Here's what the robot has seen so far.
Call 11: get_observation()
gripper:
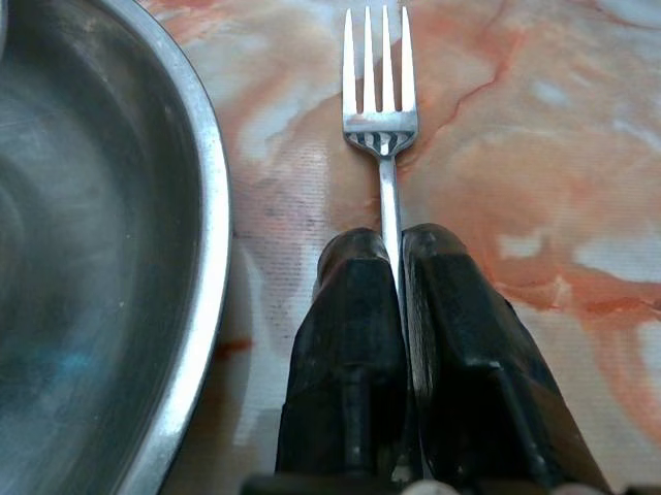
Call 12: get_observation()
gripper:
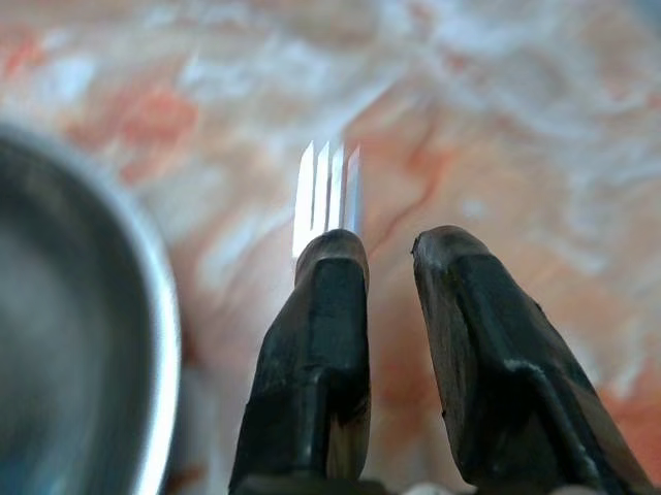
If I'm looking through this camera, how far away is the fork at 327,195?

0.162 meters

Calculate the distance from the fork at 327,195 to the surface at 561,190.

0.110 meters

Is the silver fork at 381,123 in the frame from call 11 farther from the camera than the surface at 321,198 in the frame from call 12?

No

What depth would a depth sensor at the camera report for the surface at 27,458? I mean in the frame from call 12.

0.104 meters

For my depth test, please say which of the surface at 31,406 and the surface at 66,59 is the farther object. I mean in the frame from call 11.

The surface at 66,59

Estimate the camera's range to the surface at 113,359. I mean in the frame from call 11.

0.091 meters

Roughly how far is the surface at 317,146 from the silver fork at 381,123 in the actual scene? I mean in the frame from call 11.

0.022 meters

